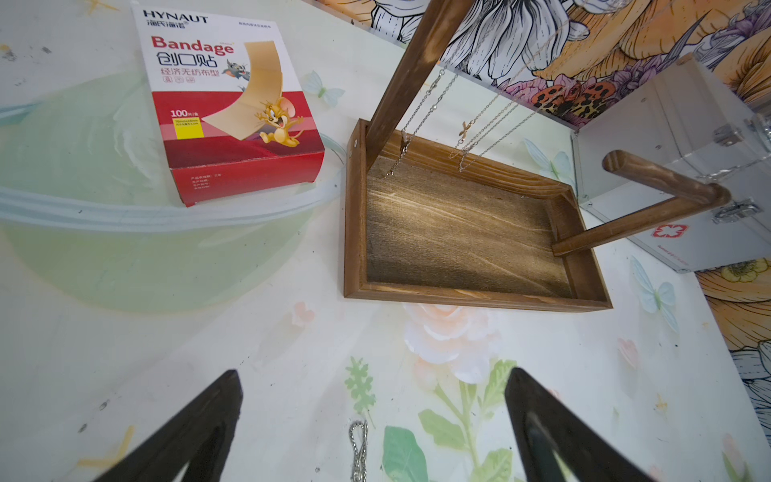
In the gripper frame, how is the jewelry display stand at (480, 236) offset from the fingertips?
11.8 cm right, then 5.4 cm down, then 21.1 cm forward
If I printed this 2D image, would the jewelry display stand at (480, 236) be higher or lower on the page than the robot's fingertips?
higher
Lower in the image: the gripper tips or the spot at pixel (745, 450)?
the spot at pixel (745, 450)
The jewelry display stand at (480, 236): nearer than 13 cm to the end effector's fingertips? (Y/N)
N
